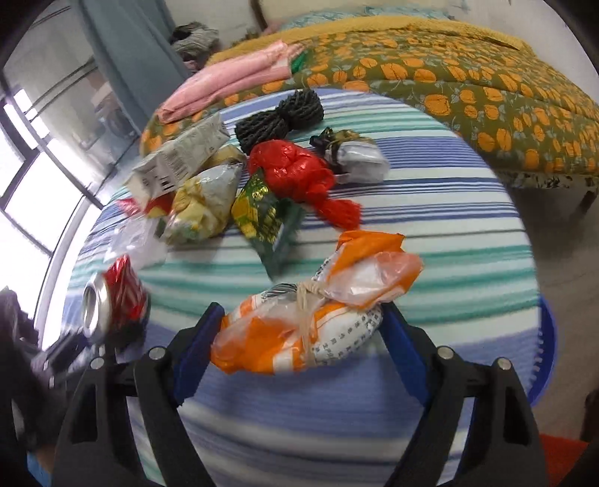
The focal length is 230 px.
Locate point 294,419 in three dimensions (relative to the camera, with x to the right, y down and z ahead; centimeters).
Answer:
(-0.3, 10.0, 10.8)

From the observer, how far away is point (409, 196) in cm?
16.7

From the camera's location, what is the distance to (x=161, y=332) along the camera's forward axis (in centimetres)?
16.4

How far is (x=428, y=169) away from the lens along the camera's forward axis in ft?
0.58

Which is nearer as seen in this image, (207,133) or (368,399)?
(368,399)

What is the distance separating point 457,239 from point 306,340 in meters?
0.13

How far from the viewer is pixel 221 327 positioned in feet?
0.34

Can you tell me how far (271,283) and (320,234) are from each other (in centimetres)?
5.1

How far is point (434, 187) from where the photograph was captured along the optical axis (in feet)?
0.54

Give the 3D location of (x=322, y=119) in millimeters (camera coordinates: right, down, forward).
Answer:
(29, -161, 257)

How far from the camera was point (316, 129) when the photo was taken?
9.95 inches

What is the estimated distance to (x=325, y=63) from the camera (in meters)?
0.36

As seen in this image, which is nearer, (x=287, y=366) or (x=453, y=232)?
(x=287, y=366)

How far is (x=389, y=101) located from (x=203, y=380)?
0.38 m

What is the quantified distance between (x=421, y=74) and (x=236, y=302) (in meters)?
0.48

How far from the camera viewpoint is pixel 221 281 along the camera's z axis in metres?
0.17

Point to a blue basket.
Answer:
(545,355)

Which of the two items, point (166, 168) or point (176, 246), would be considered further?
point (176, 246)

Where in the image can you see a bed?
(448, 75)
